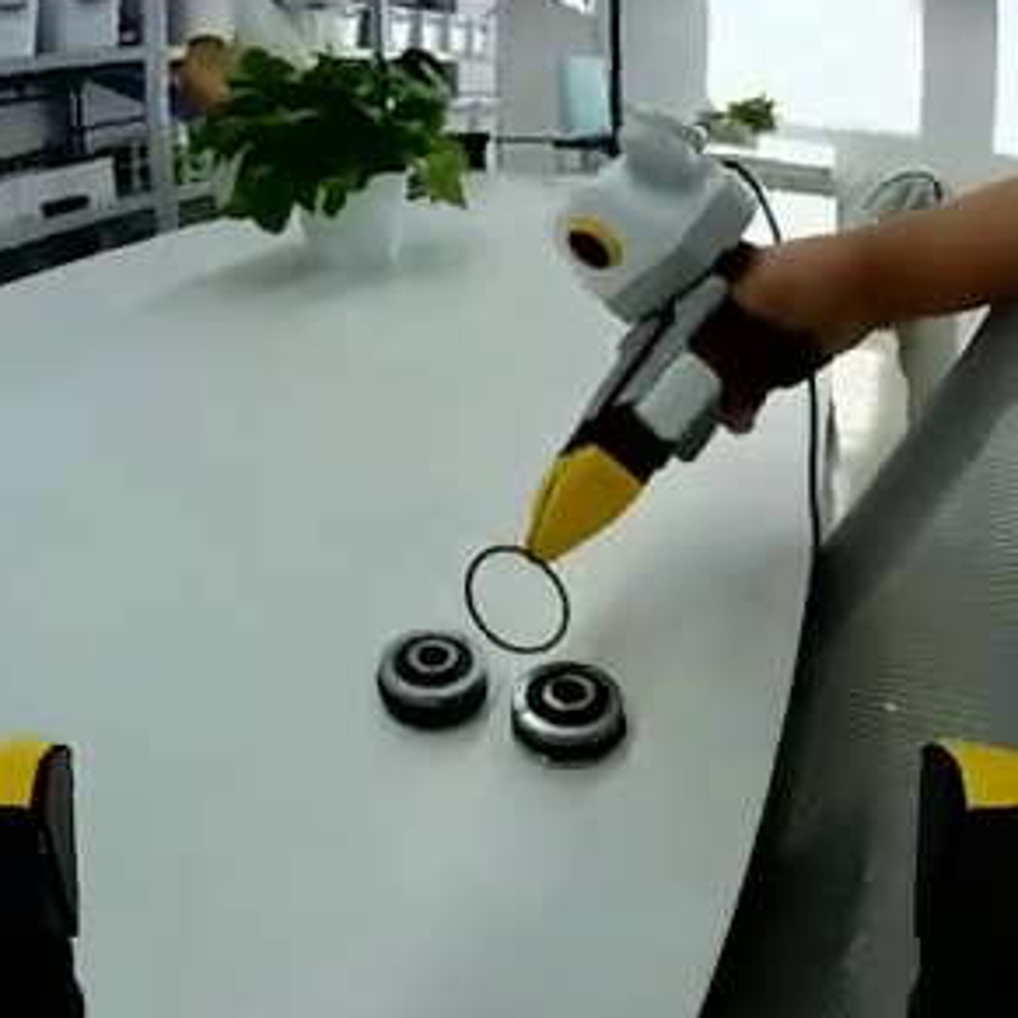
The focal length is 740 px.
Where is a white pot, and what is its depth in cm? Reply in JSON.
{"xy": [358, 232], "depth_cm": 90.8}
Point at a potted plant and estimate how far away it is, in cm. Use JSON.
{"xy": [746, 117], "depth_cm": 423.6}
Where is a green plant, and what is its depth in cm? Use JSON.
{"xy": [306, 134], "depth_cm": 82.6}
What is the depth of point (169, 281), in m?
0.925
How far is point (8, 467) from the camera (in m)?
0.442
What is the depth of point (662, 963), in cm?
17.7
